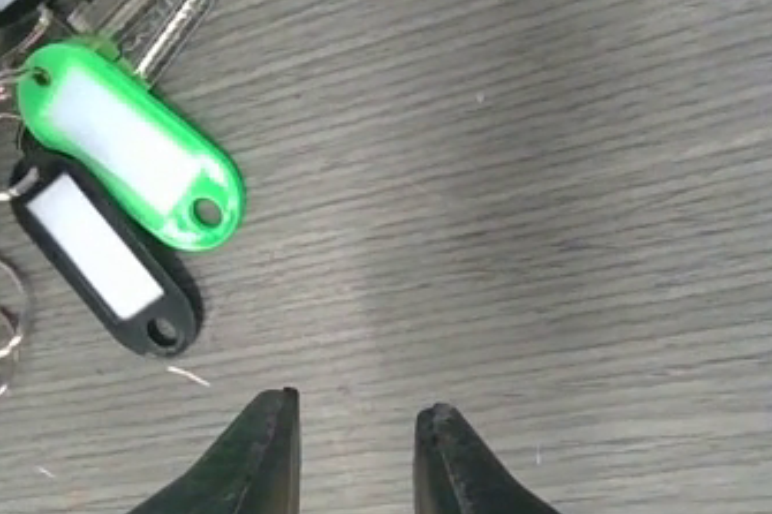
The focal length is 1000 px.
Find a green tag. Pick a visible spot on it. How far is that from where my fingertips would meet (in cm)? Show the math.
Where the fingertips would meet: at (352, 421), depth ~ 14.9 cm
Green tag: at (95, 116), depth ~ 18.3 cm
Forward = object depth - fingertip depth = 18.3 - 14.9 = 3.4 cm
Right of the fingertips ~ -4.8 cm
Down from the fingertips ~ -5.2 cm
Distance = sqrt(forward**2 + right**2 + down**2) = sqrt(3.4**2 + (-4.8)**2 + (-5.2)**2) = 7.9 cm
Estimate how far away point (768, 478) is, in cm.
17.3
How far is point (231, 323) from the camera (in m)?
0.197
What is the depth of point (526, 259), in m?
0.173
